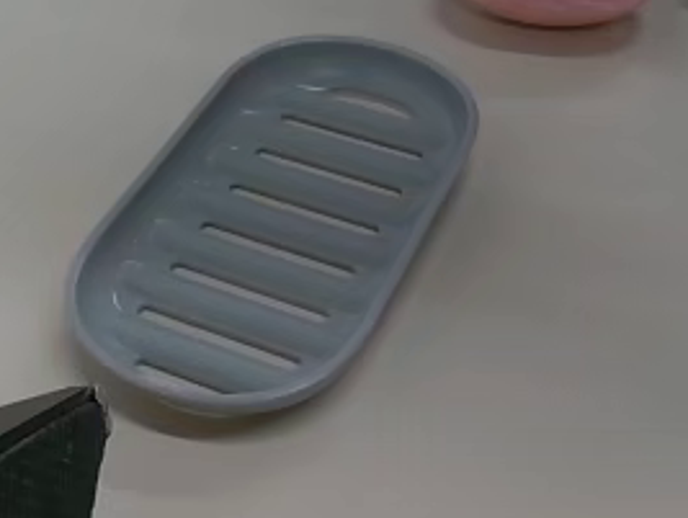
**Question:** Is the point at (320, 496) at less than 8cm from the camera? (yes/no)
**Answer:** No.

**Question:** Depth estimate for the point at (331, 240), please.
**Answer:** ~18.9cm.

**Question:** Which has the larger distance to the camera, the point at (292, 86) or the point at (240, 377)?
**Answer:** The point at (292, 86).

**Question:** Is the point at (591, 3) further back in the scene than the point at (24, 287)? (yes/no)
**Answer:** Yes.

**Question:** What's the as-the-crow-flies distance from the point at (331, 240) to the point at (480, 212)?
**Answer:** ~3.2cm.

**Question:** So how far away from us is the point at (480, 212) in this picture?
**Answer:** ~20.2cm.

